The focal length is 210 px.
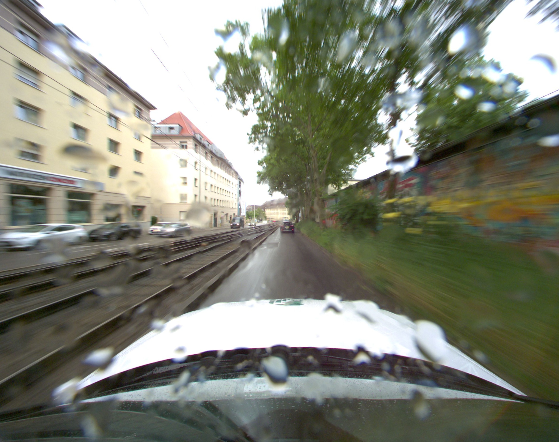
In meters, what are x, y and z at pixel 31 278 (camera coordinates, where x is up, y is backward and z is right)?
(-1.47, -5.31, -6.40)

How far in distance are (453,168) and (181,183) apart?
37.6 meters

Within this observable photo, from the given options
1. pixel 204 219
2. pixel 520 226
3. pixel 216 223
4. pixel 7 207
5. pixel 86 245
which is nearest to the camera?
pixel 520 226

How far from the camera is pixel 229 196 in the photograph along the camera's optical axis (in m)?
60.4

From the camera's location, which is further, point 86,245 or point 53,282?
point 86,245

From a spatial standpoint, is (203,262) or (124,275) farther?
(203,262)

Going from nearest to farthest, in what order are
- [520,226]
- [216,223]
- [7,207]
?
[520,226] → [7,207] → [216,223]

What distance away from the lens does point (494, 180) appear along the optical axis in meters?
6.60

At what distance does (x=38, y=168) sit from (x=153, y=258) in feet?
55.1

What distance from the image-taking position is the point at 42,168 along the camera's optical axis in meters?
16.4

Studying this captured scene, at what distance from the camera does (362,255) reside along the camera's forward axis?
5.45m

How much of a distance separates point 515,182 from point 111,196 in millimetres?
30640

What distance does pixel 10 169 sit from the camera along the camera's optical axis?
14.5 metres

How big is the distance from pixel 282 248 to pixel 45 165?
2047 centimetres

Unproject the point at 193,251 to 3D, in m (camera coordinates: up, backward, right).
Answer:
(-1.40, -9.29, -3.97)

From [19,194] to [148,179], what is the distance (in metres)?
14.2

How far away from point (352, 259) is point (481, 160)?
563 centimetres

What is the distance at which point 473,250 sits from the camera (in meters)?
3.58

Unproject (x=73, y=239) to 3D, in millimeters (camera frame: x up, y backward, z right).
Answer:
(-1281, -14040, -14104)

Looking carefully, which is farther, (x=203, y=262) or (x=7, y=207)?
(x=7, y=207)

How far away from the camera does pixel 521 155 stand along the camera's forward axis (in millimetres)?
5849

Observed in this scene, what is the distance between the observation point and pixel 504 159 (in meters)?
6.31

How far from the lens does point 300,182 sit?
35364 millimetres
